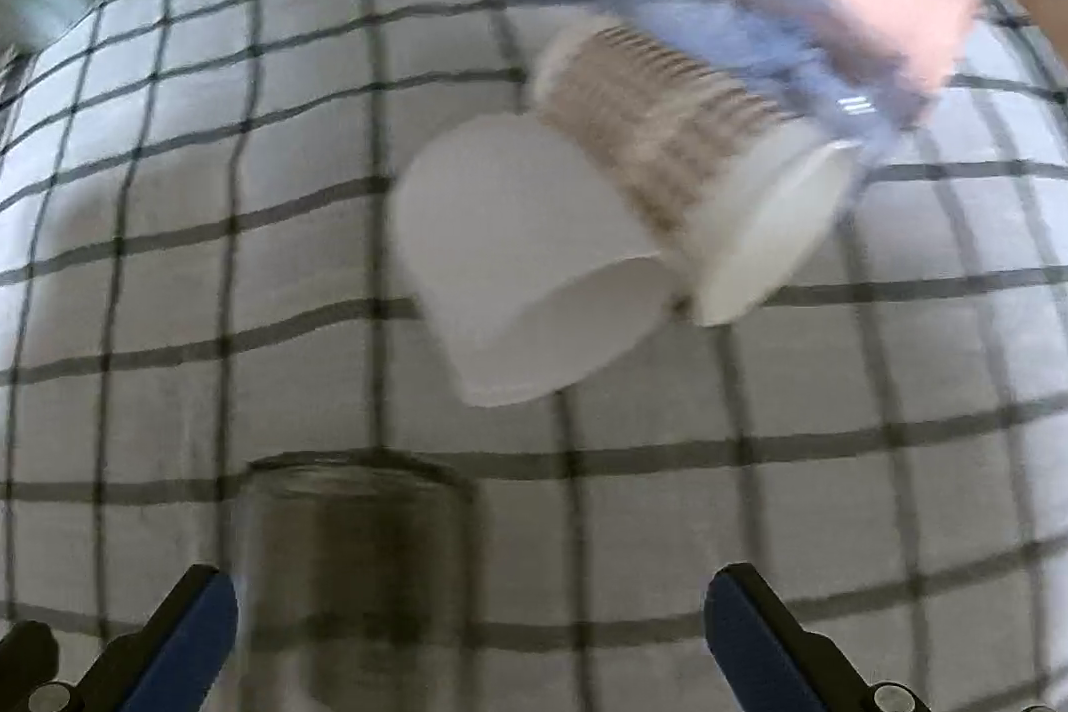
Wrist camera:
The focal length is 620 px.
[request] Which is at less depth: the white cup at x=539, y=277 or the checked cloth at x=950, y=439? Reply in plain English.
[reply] Depth-wise, of the white cup at x=539, y=277 and the checked cloth at x=950, y=439, the nearer is the white cup.
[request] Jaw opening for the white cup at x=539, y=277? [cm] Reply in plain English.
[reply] For the white cup at x=539, y=277, the width is 5.8 cm.
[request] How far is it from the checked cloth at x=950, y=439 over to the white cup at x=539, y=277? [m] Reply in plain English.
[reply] The vector from the checked cloth at x=950, y=439 to the white cup at x=539, y=277 has a length of 0.161 m.
